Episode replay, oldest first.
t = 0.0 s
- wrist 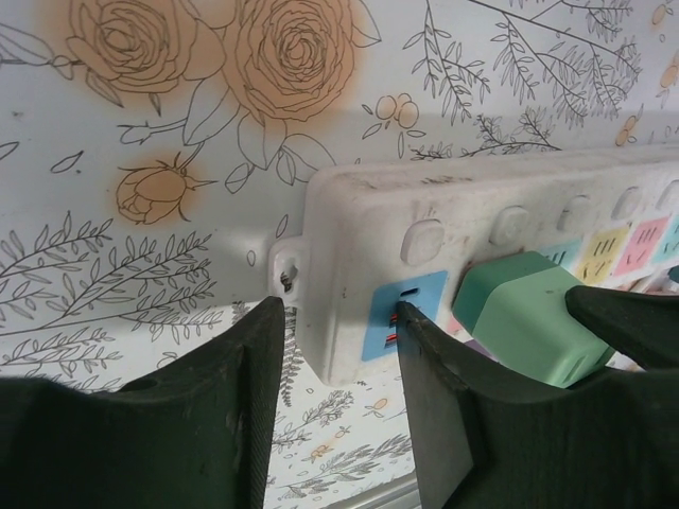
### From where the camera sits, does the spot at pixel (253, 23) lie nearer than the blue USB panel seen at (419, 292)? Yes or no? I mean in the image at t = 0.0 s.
yes

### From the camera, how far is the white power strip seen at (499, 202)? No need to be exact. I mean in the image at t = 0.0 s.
15 cm

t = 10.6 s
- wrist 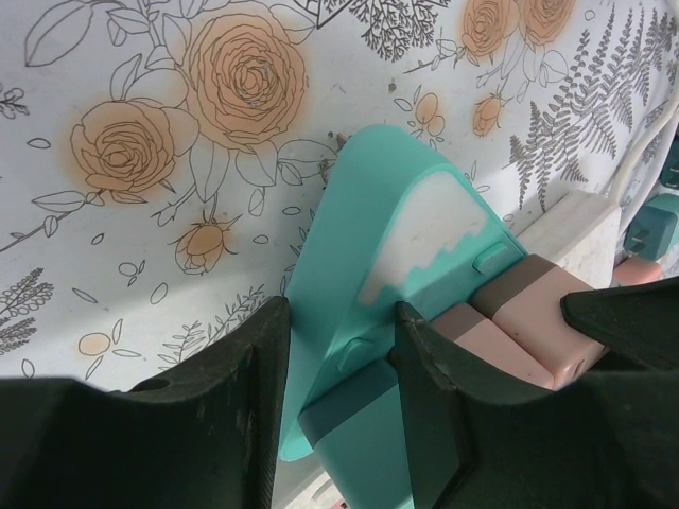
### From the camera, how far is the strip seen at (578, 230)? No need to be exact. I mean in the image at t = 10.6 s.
24 cm

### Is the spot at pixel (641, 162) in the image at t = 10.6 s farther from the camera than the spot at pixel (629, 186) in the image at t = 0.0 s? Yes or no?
yes

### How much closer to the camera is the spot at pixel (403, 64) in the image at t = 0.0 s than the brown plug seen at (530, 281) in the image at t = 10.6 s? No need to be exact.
3 cm

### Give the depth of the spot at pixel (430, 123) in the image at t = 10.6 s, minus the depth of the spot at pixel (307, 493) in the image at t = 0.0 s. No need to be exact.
-7 cm

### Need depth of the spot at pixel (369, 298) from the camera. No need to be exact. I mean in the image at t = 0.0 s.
14 cm

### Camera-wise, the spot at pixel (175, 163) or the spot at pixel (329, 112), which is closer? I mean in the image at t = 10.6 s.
the spot at pixel (175, 163)

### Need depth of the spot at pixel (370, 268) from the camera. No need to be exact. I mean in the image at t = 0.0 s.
13 cm

